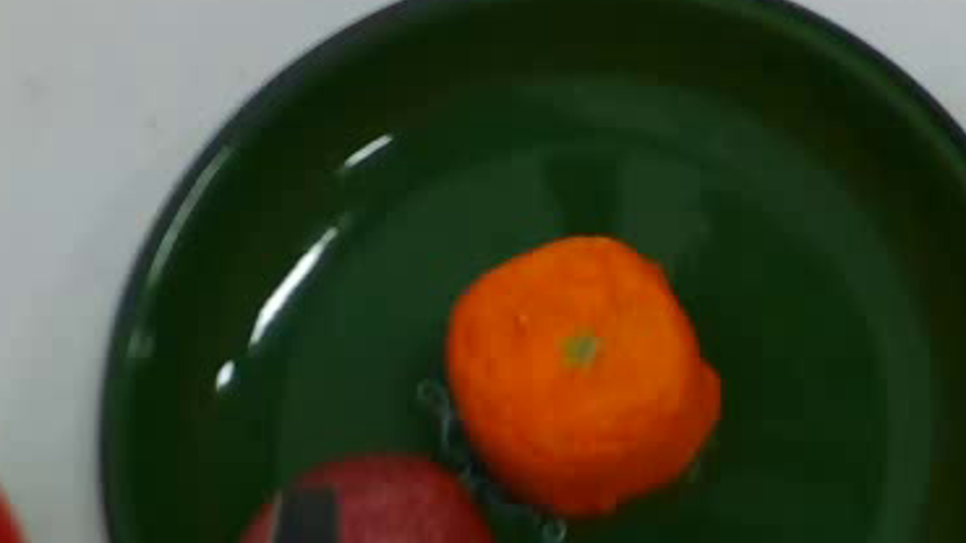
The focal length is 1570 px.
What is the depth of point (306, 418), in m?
0.40
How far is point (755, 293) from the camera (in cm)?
39.2
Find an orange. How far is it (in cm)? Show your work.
Pixel: (580, 377)
Endpoints: (518, 256), (637, 495)
Span in pixels = sqrt((637 - 518)^2 + (495 - 256)^2) = 267 px
Actual span ≈ 6.1 cm
Distance from the camera = focal length * actual span / span in pixels = 1570 * 6.1 / 267 = 35.9 cm
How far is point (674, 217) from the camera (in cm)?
40.2
